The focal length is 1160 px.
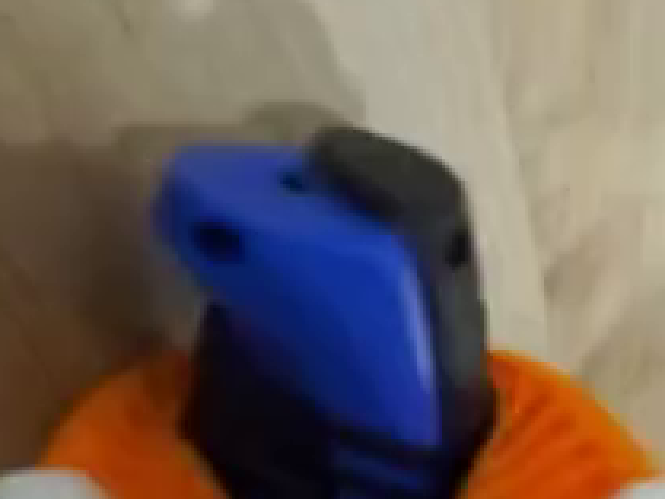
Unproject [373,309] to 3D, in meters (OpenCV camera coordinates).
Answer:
(0.005, 0.008, 0.151)

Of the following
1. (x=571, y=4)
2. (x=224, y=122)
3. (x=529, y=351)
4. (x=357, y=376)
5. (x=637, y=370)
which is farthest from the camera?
(x=637, y=370)

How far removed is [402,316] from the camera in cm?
15.1

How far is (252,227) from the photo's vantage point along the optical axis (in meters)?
0.154

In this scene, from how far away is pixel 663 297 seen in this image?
0.277m

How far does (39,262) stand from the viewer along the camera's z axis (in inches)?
6.63

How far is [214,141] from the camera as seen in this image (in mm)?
179

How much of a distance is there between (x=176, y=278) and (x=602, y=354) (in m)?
0.125

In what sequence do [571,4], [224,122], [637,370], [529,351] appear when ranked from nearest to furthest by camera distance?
1. [224,122]
2. [571,4]
3. [529,351]
4. [637,370]

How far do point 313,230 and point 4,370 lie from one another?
5.5 centimetres

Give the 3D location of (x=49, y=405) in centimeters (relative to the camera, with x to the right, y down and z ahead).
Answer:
(-4.4, 2.4, 18.0)

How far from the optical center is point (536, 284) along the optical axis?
0.244m

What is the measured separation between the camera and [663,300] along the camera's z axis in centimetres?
27.8

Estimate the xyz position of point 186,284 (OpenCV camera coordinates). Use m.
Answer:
(-0.024, 0.006, 0.187)

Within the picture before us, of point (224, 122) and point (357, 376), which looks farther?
point (224, 122)

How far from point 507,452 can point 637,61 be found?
109 mm

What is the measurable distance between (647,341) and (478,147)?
0.092 m

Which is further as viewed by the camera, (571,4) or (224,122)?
(571,4)

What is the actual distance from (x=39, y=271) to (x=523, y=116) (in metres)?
0.097

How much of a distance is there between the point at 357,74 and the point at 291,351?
0.175ft

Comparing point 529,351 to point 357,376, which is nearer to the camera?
point 357,376

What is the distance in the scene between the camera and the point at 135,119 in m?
0.169

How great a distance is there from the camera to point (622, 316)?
27.0 centimetres
